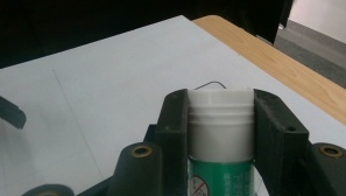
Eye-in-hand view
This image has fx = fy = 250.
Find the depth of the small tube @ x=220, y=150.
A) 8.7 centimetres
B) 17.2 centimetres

A) 8.7 centimetres

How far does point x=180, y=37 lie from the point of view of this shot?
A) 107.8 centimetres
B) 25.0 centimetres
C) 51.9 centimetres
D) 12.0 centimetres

C) 51.9 centimetres

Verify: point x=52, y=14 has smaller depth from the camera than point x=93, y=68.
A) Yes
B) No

B) No

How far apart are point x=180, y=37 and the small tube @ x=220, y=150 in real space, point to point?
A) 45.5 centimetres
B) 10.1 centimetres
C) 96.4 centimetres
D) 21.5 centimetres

A) 45.5 centimetres

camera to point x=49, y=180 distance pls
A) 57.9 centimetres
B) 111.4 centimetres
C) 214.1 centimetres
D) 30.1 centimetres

D) 30.1 centimetres

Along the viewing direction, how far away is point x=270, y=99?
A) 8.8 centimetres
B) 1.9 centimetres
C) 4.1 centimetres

A) 8.8 centimetres

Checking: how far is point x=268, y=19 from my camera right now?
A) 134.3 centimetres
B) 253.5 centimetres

A) 134.3 centimetres

